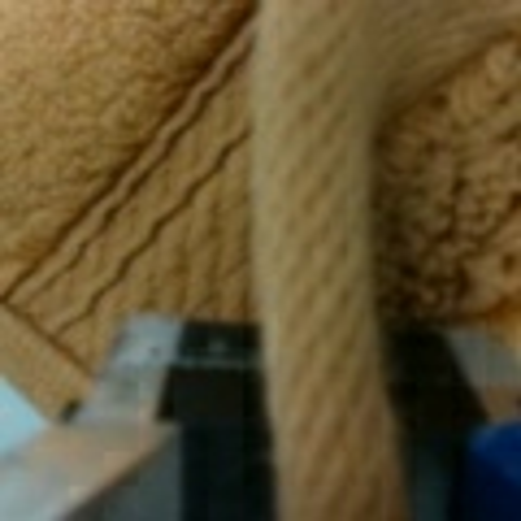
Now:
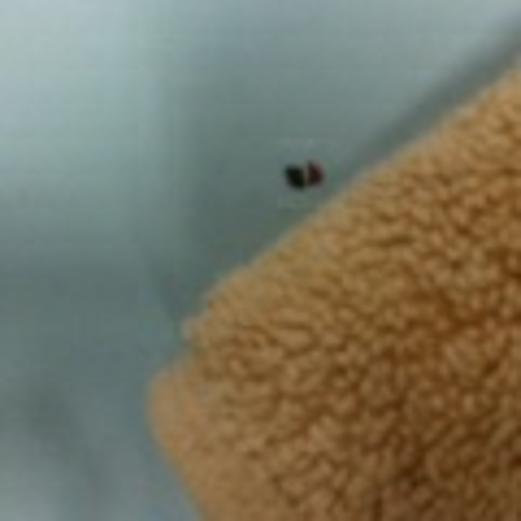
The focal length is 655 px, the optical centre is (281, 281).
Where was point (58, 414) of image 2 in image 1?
out of view
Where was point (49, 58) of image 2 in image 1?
out of view
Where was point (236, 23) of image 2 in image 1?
out of view
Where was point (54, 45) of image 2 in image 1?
out of view
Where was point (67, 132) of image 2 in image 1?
out of view
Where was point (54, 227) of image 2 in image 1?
out of view
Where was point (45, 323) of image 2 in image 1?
out of view
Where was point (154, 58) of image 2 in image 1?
out of view
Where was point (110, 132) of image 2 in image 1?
out of view
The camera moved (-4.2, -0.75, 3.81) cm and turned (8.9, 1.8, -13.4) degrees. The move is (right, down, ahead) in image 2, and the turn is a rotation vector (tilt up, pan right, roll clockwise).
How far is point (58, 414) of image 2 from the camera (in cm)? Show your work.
Same point in image 1: out of view, so can't triangulate
Estimated depth ≈ 9.4 cm
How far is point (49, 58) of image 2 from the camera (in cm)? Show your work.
Same point in image 1: out of view, so can't triangulate
Estimated depth ≈ 8.2 cm
